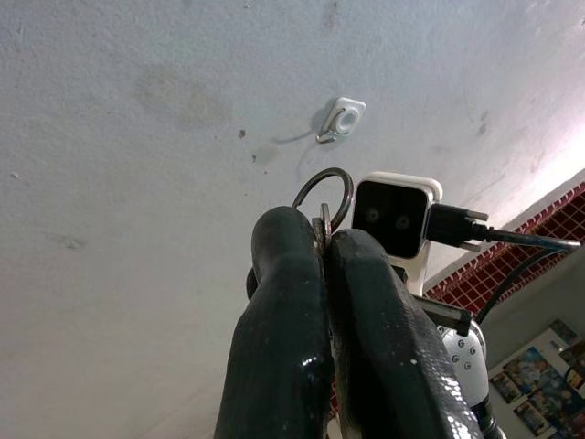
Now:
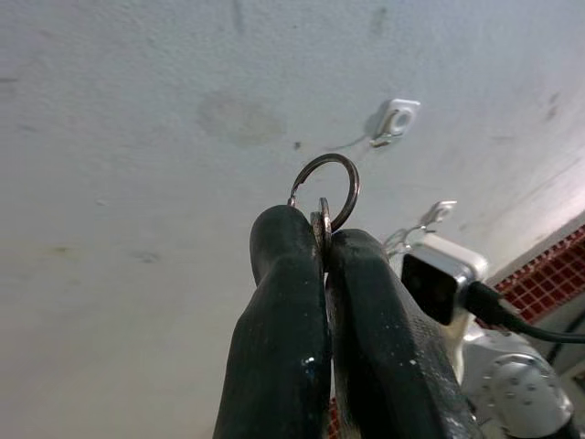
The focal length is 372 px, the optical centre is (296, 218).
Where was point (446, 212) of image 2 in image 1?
hidden
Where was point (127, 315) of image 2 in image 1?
[43, 308]
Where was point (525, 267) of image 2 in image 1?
[454, 274]
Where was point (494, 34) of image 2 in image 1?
[435, 45]
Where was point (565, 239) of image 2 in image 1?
[489, 249]
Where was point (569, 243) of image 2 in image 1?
[491, 254]
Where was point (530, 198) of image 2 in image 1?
hidden
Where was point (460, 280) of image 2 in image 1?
moved
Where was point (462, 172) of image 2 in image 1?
hidden
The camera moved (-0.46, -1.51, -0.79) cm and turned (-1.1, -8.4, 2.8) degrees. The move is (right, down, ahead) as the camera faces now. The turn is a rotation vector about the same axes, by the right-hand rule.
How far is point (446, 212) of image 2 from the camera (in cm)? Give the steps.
Match in image 1: hidden, so can't triangulate
Depth by eye ≈ 64.9 cm
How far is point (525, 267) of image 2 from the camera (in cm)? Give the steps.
Match in image 1: (454, 274)
Lens distortion: small
Without the rotation = (454, 274) rotated by (1.1, 8.4, -2.8) degrees = (525, 261)
Parallax in y = 261 − 267 = -6 px, too small to triangulate
Depth by eye ≈ 93.7 cm
